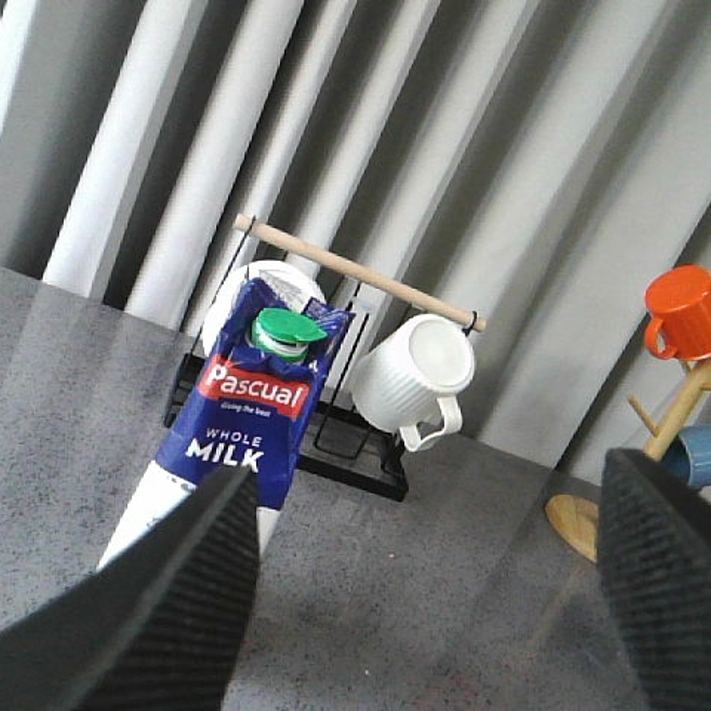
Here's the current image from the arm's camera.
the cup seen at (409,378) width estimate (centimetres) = 11.3
